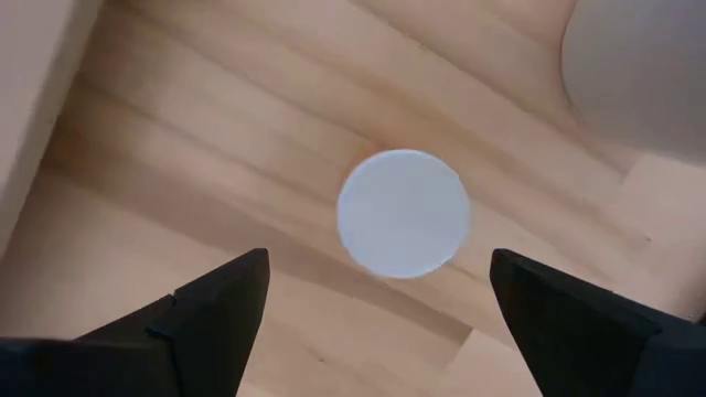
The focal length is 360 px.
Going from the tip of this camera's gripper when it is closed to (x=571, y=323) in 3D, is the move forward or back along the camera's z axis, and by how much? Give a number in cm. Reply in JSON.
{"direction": "back", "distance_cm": 3.5}

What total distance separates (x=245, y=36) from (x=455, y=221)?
0.13 m

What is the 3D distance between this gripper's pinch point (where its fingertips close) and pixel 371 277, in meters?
0.09

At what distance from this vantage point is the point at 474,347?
21.1 centimetres

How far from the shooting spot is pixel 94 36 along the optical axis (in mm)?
168

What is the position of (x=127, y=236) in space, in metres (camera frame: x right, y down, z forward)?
(-0.118, 0.019, 0.189)

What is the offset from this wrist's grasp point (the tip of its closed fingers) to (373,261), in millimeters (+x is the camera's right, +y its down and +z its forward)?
(-2, 3, 19)

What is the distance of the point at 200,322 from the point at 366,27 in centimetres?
15.3

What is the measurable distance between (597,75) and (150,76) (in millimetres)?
202

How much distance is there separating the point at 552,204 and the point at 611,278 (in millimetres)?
60

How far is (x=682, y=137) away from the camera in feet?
0.42

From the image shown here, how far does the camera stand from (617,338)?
0.207 ft

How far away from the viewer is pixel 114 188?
0.18 metres

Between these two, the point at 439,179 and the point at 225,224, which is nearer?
the point at 439,179

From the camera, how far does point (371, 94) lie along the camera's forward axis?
179 millimetres

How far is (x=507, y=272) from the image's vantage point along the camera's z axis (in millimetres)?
97

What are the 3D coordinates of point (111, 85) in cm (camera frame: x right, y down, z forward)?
(-11.6, -5.6, 17.3)

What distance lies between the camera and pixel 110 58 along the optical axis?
0.17 m

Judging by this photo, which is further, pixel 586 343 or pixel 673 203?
pixel 673 203

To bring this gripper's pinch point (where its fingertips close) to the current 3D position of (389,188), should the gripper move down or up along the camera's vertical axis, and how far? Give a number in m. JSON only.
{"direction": "up", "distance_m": 0.023}

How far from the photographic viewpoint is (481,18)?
0.568 ft

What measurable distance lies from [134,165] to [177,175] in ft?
0.07

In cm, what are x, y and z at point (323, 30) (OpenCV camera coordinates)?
(-1.3, -8.2, 17.1)

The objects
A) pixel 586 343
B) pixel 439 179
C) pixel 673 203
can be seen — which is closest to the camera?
pixel 586 343

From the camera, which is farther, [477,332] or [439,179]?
[477,332]

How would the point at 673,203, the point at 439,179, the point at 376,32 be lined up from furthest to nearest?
the point at 673,203
the point at 376,32
the point at 439,179

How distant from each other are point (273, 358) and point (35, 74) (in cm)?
17.3
